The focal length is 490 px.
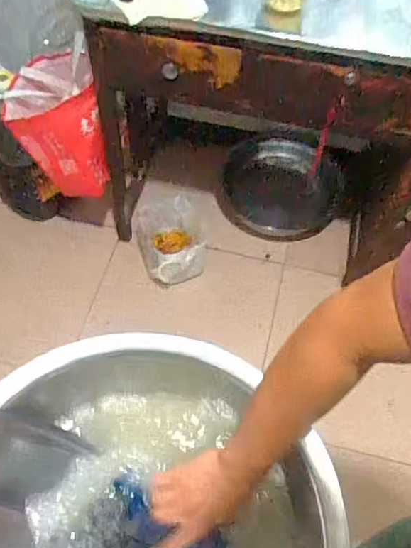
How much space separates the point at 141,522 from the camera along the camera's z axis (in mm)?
565

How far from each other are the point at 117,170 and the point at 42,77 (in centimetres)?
30.9

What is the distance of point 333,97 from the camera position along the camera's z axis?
115.7 centimetres

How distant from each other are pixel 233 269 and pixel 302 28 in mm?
890

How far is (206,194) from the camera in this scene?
1.61 m

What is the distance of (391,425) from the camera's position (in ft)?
4.51

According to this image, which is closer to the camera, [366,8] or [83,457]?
[83,457]

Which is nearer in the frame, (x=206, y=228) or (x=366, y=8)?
(x=366, y=8)

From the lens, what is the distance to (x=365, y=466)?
136.5 cm

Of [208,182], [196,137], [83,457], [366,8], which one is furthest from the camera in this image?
[208,182]

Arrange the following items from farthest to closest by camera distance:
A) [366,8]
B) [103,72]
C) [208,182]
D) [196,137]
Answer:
[208,182] → [196,137] → [103,72] → [366,8]

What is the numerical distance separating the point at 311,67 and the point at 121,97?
0.48m

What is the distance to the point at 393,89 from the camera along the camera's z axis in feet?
3.61

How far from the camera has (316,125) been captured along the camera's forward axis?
125.1 cm

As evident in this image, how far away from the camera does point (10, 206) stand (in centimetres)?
173.6

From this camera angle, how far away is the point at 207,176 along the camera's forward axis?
1.54 m

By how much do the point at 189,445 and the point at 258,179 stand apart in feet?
3.31

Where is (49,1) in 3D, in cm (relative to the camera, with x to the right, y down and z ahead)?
(-49.2, -83.8, 162.6)

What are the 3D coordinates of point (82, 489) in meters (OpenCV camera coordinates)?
(-0.156, 0.275, 0.584)

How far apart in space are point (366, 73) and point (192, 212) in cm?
69.9

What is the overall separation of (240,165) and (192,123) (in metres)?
0.19

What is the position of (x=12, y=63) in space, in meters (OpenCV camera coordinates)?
(-0.754, -0.803, 1.987)

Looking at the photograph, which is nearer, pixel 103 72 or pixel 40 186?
pixel 103 72
